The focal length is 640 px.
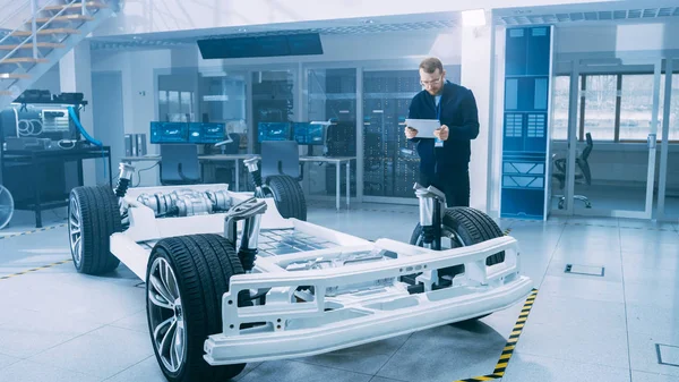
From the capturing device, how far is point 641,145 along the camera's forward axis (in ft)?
37.8

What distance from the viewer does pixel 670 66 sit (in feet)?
26.4

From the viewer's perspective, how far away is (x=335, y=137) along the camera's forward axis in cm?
1035

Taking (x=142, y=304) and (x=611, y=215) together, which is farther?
(x=611, y=215)

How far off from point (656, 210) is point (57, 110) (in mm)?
8242

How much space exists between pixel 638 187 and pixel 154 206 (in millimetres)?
9390

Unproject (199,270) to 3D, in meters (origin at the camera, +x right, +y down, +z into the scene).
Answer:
(-0.62, 0.35, 2.86)

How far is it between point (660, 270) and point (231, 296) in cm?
434

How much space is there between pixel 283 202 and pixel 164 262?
2.97 m

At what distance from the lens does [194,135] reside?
10.1 metres

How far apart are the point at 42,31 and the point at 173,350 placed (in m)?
6.93

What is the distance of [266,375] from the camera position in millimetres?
3221

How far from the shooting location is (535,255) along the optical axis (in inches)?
241

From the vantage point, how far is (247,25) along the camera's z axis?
8.47m

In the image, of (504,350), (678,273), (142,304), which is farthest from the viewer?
(678,273)

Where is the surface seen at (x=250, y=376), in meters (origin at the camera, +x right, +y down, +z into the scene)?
(-0.44, 0.92, 3.20)

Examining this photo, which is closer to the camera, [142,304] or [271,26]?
[142,304]

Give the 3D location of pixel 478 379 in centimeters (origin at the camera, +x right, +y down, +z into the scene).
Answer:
(68, 93, 317)

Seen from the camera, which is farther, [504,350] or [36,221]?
[36,221]

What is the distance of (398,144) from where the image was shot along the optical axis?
397 inches

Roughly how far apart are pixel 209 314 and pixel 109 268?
9.19ft

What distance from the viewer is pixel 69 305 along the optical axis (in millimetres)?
4473

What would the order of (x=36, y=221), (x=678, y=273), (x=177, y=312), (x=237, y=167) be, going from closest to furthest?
(x=177, y=312) < (x=678, y=273) < (x=36, y=221) < (x=237, y=167)
